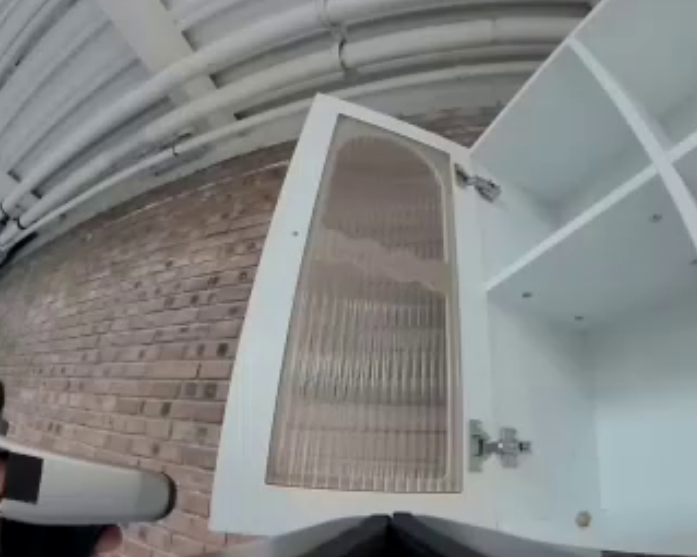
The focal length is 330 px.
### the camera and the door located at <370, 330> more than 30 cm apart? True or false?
True

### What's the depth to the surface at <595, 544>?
Somewhere near 15.1 cm.

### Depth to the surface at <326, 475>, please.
It's roughly 27.2 cm from the lens.

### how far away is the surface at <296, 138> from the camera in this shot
Depth: 139.3 cm.

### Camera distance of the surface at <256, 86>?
Around 116.2 cm.

